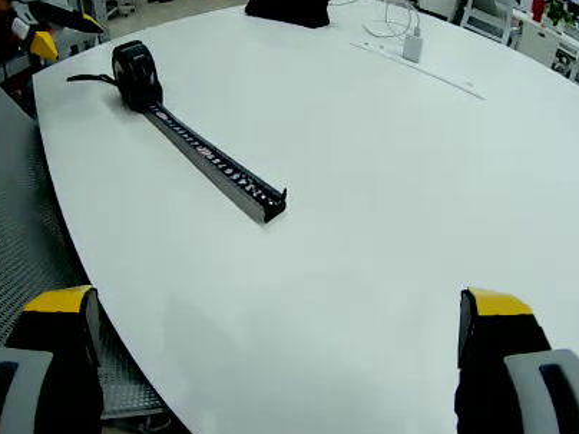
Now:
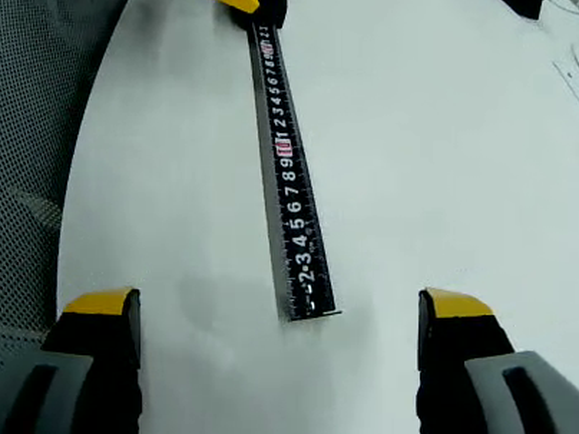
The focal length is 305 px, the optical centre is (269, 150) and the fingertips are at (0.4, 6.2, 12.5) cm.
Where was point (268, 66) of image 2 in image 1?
[169, 122]
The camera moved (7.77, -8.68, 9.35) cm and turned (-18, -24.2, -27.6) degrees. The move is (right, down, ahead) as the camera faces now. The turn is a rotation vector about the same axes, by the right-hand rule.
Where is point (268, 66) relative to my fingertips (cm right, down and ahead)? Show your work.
Match in image 1: (169, 122)
Lens distortion: small
With the camera's turn undone = (169, 122) rotated by (18, 24.2, 27.6) degrees = (344, 9)
Parallax in x = 344 - 268 = 76 px
Pixels from centre = 344 - 269 = 75 px
Depth = (focal length * move right - pixels from centre * move ahead) / parallax = (305 * 7.77 - 75 * 9.35) / 76 = (2369.85 - 701.25) / 76 = 1668.6 / 76 = 22.0 cm
Right of the camera = (x - centre x) * depth / focal length = (268 - 269) * 22.0 / 305 = -0.1 cm
Down from the camera = (y - centre y) * depth / focal length = (66 - 150) * 22.0 / 305 = -6.1 cm
From the fingertips = (right, down, depth) - fingertips = (-0.1, -6.1, 22.0) - (0.4, 6.2, 12.5) = (-0.5, -12.3, 9.5) cm
Between the fingers? no
